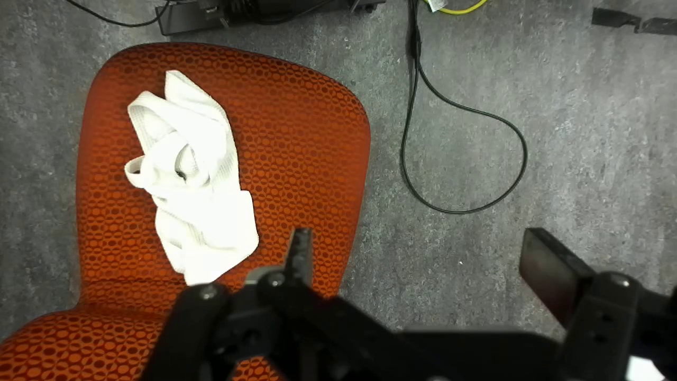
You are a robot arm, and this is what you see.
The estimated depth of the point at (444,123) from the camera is 1.2 m.
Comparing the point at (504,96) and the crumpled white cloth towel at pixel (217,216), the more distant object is the point at (504,96).
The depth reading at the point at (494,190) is 1.3 m.
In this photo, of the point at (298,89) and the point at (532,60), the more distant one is the point at (532,60).
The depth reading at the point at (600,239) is 1.4 m.
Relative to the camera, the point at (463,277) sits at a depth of 1.4 m.
